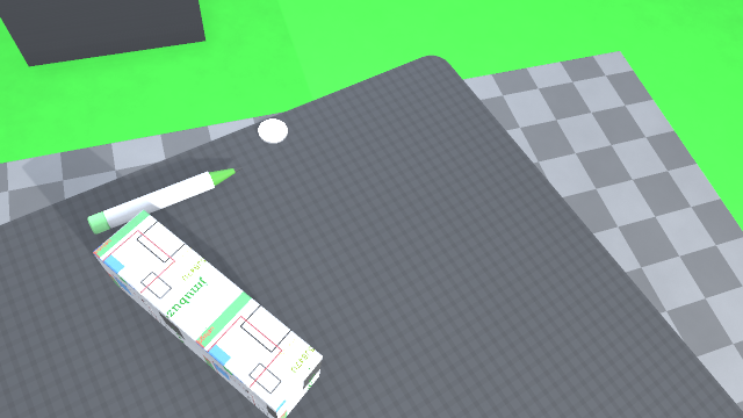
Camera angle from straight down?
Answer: 30 deg
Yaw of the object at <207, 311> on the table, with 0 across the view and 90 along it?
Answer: 37 deg
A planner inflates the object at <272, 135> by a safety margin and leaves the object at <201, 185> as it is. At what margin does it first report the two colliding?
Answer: 1.3 inches
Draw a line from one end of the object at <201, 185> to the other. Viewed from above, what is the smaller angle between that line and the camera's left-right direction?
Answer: 30 deg
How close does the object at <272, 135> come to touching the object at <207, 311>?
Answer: 4.5 inches
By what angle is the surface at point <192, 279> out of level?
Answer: 0 deg
